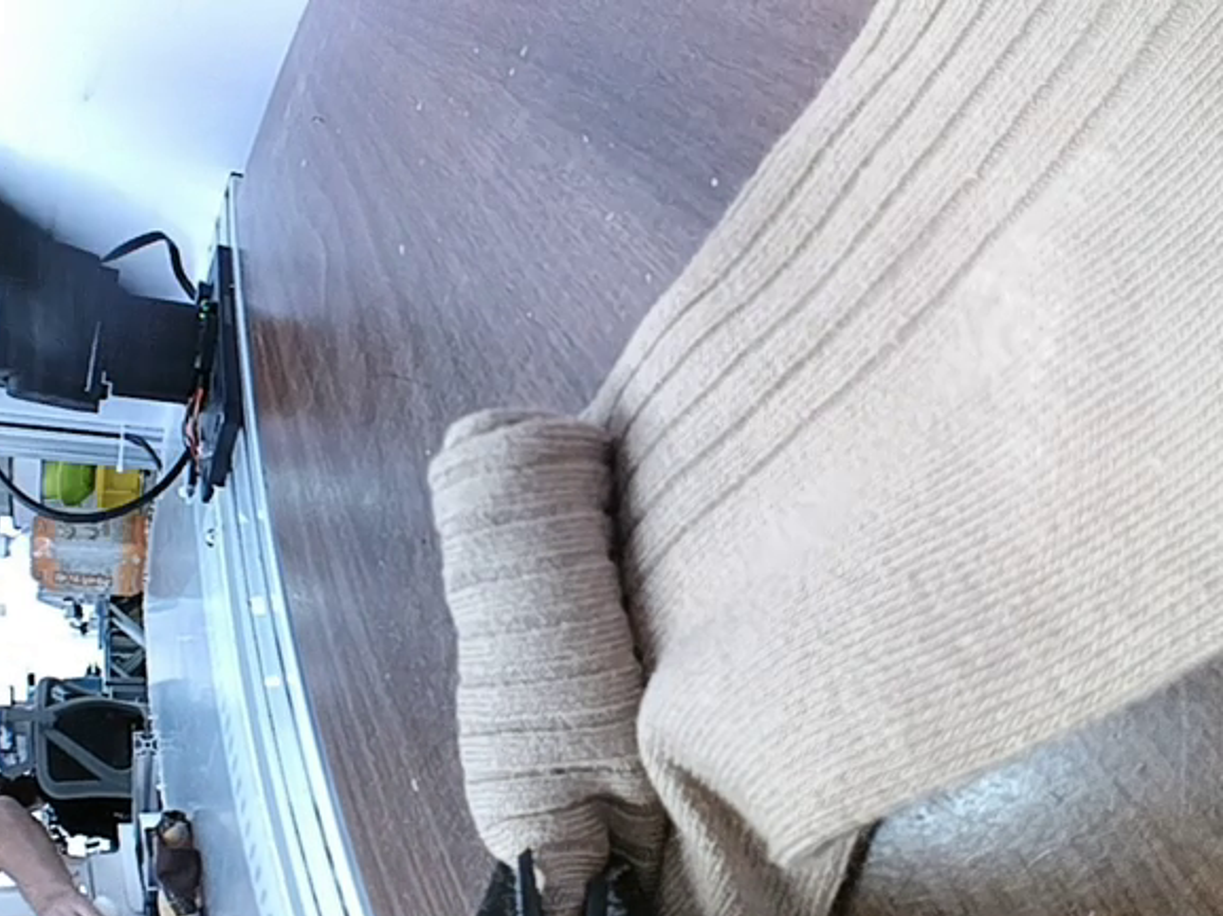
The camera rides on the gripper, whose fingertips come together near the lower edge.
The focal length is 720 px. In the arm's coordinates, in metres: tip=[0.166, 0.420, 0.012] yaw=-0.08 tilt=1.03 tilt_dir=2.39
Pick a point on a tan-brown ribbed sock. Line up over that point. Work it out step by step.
Tan-brown ribbed sock: pixel (915, 417)
Where the gripper would land: (624, 870)
Offset right in the picture: about 0.051 m
Offset up in the picture: about 0.057 m
Picture right, in the arm's axes = (cos(yaw), sin(yaw)) = (cos(-0.08), sin(-0.08)) = (0.997, -0.080)
Picture up, in the arm's axes = (-sin(yaw), cos(yaw)) = (0.080, 0.997)
Move = offset right * picture right + offset up * picture up = 0.051 * (0.997, -0.080) + 0.057 * (0.080, 0.997) = (0.055, 0.053) m
New position = tip + move = (0.166, 0.420) + (0.055, 0.053) = (0.221, 0.473) m
Length of the move = sqrt(0.055^2 + 0.053^2) = 0.076 m
Lined up to begin with (within 0.02 m)? 0.076 >= 0.02, so no
